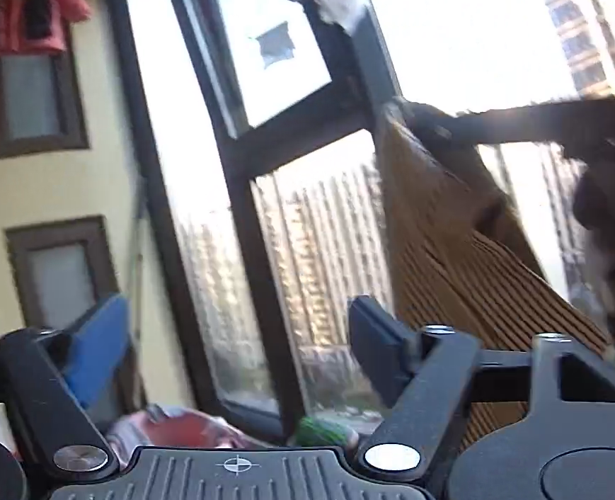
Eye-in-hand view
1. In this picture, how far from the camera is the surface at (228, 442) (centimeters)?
170.4
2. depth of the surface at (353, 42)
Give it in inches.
43.3
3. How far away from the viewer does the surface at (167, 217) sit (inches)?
86.9
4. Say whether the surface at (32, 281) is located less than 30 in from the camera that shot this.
no
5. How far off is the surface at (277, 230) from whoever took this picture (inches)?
65.8
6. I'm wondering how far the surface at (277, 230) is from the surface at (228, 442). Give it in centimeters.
73.9
